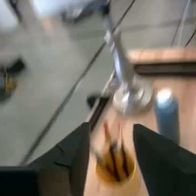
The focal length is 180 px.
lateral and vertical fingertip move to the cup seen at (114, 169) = Right 0.028 metres, then down 0.202 metres
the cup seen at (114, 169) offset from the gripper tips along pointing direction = 0.195 metres
